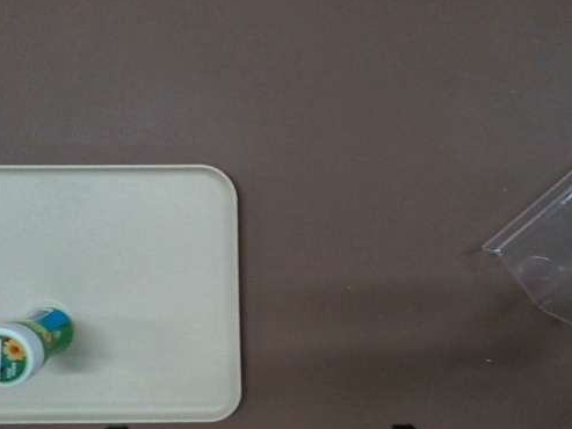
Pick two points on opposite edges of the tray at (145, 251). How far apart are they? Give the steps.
Actual size ~ 27.2 cm
Edges: (78, 166), (78, 422)
Size in pixels = 422 - 166 = 256 px
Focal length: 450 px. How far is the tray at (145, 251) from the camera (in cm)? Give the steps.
Distance from the camera = focal length * actual size / size in pixels = 450 * 27.2 / 256 = 47.8 cm
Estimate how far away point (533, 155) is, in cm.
45.1
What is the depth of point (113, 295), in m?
0.461
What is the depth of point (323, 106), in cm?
43.8
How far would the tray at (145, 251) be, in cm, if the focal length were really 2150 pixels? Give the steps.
Distance from the camera = focal length * actual size / size in pixels = 2150 * 27.2 / 256 = 228.4 cm
